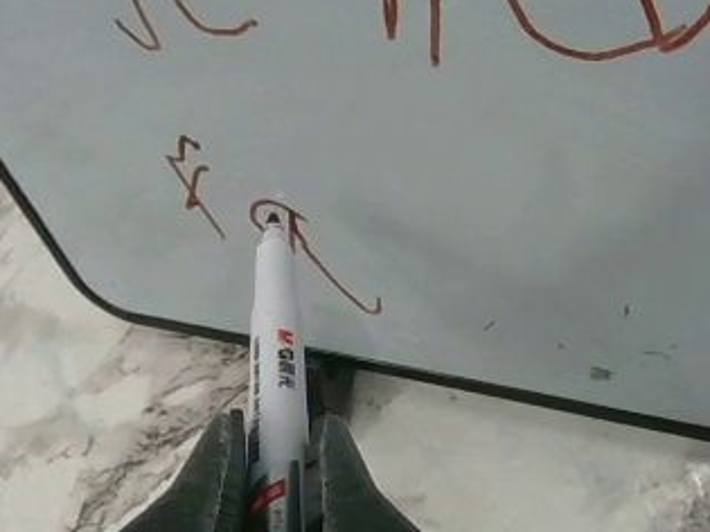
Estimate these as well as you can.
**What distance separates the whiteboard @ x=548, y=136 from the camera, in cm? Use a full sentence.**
The distance between the lens and the whiteboard @ x=548, y=136 is 16.6 centimeters.

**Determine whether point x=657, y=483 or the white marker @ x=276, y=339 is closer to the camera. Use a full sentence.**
In this photo, of point x=657, y=483 and the white marker @ x=276, y=339, the one closer to the camera is the white marker @ x=276, y=339.

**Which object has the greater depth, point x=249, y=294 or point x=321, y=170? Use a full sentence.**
Of point x=249, y=294 and point x=321, y=170, the more distant from the viewpoint is point x=249, y=294.

